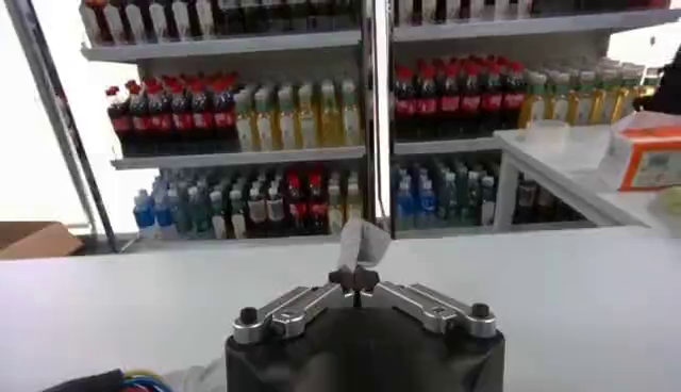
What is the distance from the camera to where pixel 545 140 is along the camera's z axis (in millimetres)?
894

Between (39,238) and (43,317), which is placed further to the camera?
(39,238)

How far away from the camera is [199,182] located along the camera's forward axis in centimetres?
133.4

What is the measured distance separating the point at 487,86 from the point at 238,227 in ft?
3.27

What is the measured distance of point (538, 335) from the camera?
325 millimetres

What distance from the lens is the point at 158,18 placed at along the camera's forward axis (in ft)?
3.57

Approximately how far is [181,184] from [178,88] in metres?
0.35

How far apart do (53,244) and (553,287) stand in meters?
2.26

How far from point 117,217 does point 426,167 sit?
5.948 feet

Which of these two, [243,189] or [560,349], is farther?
[243,189]

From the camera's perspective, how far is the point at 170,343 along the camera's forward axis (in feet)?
1.12

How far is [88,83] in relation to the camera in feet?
5.83

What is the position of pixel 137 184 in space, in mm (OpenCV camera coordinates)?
(-1179, -101, 1991)

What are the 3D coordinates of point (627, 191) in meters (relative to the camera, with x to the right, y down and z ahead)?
(0.497, -0.020, 0.612)

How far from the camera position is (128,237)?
6.781 ft

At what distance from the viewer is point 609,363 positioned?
0.29 meters

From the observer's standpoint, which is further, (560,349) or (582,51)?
(582,51)

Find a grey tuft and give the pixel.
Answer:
(362, 244)
